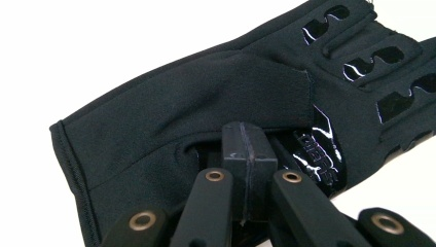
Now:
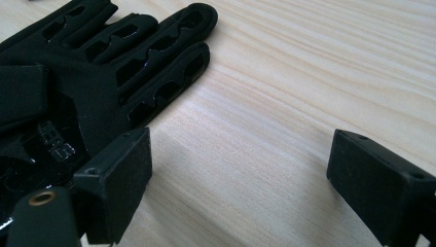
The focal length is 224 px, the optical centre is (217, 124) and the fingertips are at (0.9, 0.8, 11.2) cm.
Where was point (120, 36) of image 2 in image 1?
[385, 60]
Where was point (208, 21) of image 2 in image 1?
out of view
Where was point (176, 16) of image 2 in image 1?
[434, 46]
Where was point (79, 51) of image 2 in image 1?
[337, 64]
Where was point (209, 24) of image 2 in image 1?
out of view
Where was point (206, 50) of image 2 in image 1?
out of view
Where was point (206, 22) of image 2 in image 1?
out of view
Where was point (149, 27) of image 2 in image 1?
[414, 56]
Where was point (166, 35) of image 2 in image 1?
[433, 72]
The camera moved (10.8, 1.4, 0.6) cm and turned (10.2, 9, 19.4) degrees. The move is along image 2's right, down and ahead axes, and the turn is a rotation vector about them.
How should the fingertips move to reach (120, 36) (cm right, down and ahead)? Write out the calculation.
Same point in image 1: (385, 60)
Lens distortion: small
With the camera's turn undone = (385, 60) rotated by (-10.2, -9, -19.4) degrees = (310, 65)
Parallax in x = 310 - 120 = 190 px
Pixels from centre = 310 - 217 = 93 px
Depth = (focal length * move right - pixels from centre * move ahead) / parallax = (224 * 10.8 - 93 * 0.6) / 190 = (2419.2 - 55.8) / 190 = 2363.4 / 190 = 12.4 cm
Right of the camera = (x - centre x) * depth / focal length = (120 - 217) * 12.4 / 224 = -5.4 cm
Down from the camera = (y - centre y) * depth / focal length = (36 - 124) * 12.4 / 224 = -4.9 cm
Offset = (right, down, depth) - fingertips = (-5.4, -4.9, 12.4) - (0.9, 0.8, 11.2) = (-6.3, -5.7, 1.2) cm
Between the fingers? no
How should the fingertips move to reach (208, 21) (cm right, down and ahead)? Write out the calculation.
Same point in image 1: out of view, so can't triangulate
Estimated depth: about 13.6 cm
Right of the camera = (x - centre x) * depth / focal length = (208 - 217) * 13.6 / 224 = -0.5 cm
Down from the camera = (y - centre y) * depth / focal length = (21 - 124) * 13.6 / 224 = -6.3 cm
Offset = (right, down, depth) - fingertips = (-0.5, -6.3, 13.6) - (0.9, 0.8, 11.2) = (-1.4, -7.1, 2.4) cm
Between the fingers? no
